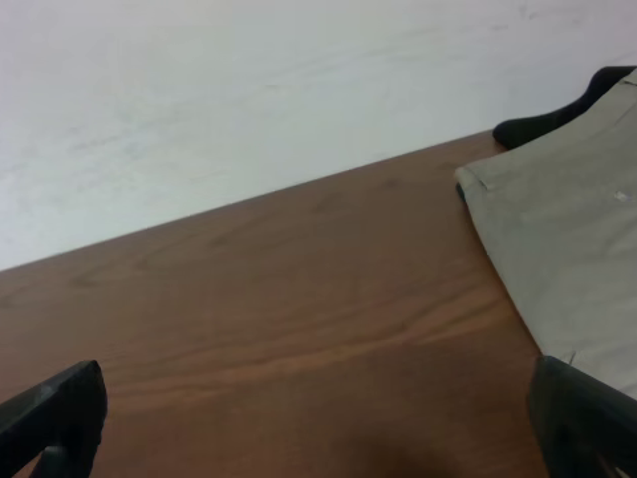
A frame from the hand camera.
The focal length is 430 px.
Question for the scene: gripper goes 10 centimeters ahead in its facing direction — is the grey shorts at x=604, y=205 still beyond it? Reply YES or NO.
YES
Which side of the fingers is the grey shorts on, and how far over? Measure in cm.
22.2 centimeters to the right
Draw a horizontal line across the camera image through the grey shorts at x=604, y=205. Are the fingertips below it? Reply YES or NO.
YES
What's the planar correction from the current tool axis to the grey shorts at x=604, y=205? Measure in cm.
22.2 centimeters to the right, then 4.2 centimeters down
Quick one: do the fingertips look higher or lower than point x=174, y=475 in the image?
higher
